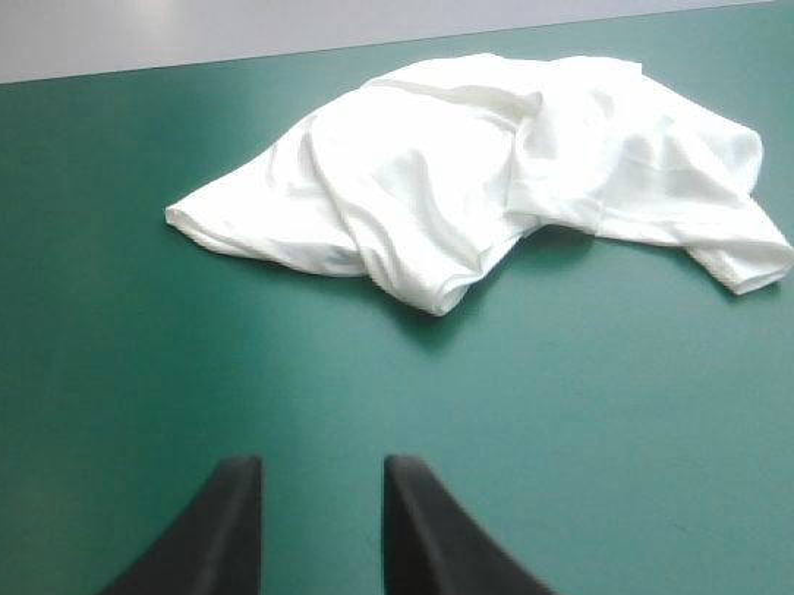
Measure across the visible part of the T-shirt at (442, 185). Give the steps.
Actual span ~ 39.6 cm
Edges: (174, 204), (761, 164)
Span in the image = sqrt((761 - 174)**2 + (204 - 164)**2) = 588 px
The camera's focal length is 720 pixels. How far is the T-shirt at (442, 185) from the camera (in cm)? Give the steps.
Depth = focal length * actual span / span in the image = 720 * 39.6 / 588 = 48.5 cm
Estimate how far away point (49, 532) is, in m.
0.343
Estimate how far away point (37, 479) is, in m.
0.364
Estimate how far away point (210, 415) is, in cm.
38.6
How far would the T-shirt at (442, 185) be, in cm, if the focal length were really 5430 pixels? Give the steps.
Depth = focal length * actual span / span in the image = 5430 * 39.6 / 588 = 365.7 cm
